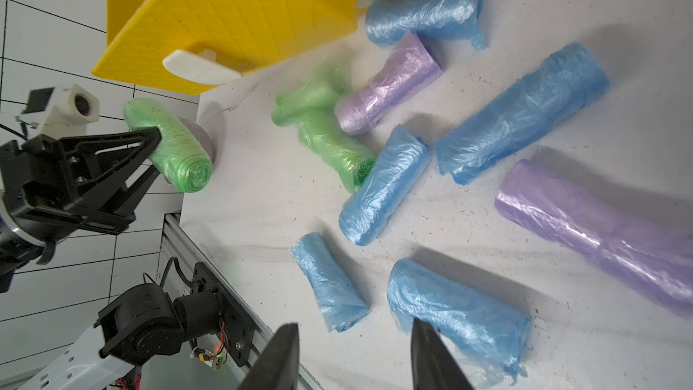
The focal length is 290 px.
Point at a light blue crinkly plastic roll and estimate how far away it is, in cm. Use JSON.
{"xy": [342, 306], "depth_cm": 27.3}
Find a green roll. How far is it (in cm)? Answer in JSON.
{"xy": [180, 158], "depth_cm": 27.2}
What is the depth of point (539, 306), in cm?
20.4
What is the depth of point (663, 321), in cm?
16.6
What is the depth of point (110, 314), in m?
0.38
